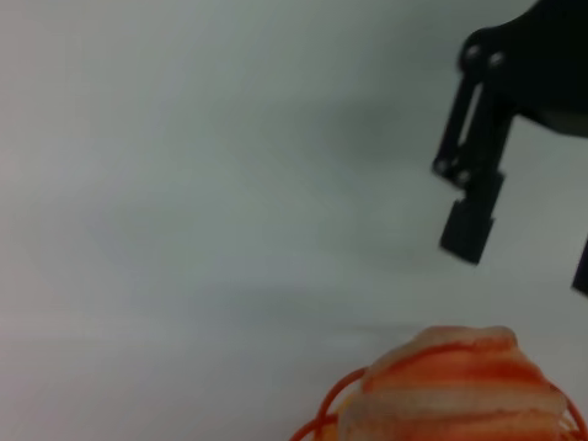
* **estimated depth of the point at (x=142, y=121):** 44 cm
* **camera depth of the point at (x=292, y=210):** 39 cm
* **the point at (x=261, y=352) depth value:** 35 cm
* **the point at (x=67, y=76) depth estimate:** 46 cm
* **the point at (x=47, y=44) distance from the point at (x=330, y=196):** 22 cm
